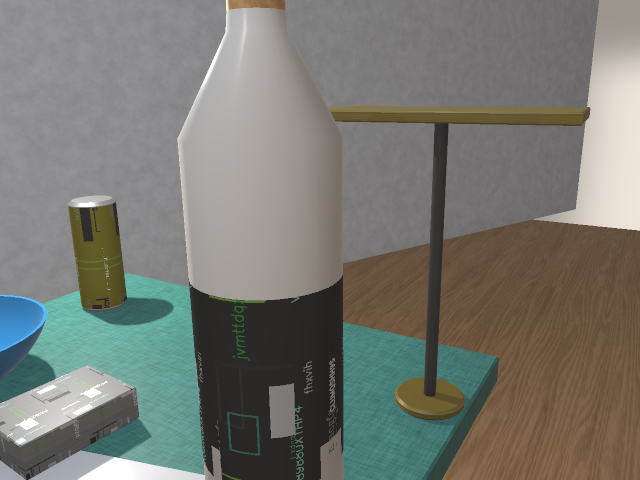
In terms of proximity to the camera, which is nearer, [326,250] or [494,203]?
[326,250]

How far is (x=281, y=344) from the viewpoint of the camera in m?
0.29

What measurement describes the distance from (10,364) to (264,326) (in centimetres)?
31.9

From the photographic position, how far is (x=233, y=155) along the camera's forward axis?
260 mm

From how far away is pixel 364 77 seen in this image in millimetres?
3227

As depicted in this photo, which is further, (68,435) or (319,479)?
(68,435)

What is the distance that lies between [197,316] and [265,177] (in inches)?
3.56

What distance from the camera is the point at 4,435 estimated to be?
38.6 centimetres

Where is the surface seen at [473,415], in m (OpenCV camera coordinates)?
(0.133, 0.152, 0.482)

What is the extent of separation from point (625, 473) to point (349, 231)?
209.5 cm

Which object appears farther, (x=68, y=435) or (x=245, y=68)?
(x=68, y=435)

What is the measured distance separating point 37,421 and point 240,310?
224 mm

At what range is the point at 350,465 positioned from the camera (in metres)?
0.39

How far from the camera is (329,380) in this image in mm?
310

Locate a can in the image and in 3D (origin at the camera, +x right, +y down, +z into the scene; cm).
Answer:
(97, 252), at (-26.0, 1.5, 64.8)

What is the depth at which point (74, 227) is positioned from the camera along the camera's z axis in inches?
25.30

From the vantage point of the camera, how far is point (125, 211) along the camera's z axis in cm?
260.5

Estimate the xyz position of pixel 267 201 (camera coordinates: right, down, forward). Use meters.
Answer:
(-0.025, -0.018, 0.265)
